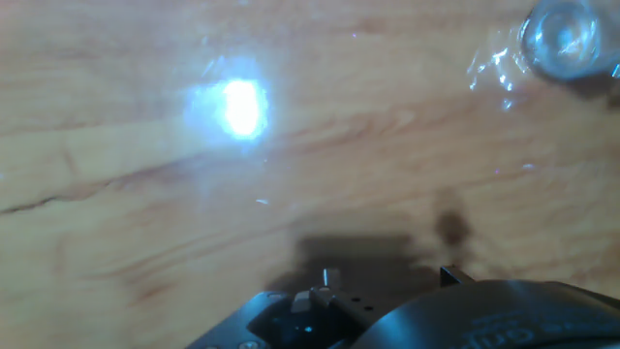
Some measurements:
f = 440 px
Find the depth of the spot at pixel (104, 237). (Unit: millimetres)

The camera is 342mm from the spot at pixel (104, 237).

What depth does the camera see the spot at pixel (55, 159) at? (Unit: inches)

13.3in.

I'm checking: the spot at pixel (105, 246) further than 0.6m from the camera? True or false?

false

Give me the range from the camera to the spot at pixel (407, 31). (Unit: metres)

About 0.367m from the camera.

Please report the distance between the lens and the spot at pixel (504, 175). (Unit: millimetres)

The spot at pixel (504, 175) sits about 380mm away.

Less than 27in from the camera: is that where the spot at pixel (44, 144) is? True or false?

true

